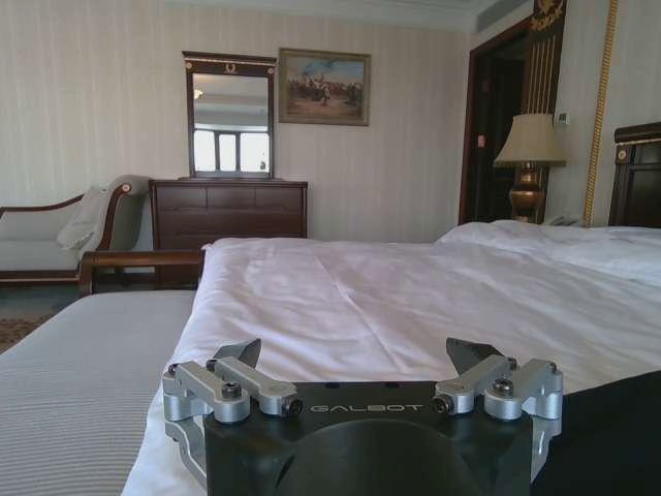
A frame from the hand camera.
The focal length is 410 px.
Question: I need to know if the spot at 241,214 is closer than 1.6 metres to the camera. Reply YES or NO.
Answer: NO

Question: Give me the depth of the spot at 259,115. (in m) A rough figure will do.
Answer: approx. 3.42 metres

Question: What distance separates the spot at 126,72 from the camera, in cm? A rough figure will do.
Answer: approx. 320 centimetres

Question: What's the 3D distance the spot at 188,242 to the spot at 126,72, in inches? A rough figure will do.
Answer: approx. 58 inches

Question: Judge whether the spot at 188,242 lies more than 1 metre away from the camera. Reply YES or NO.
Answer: YES

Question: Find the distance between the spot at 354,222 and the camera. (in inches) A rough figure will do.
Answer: approx. 149 inches

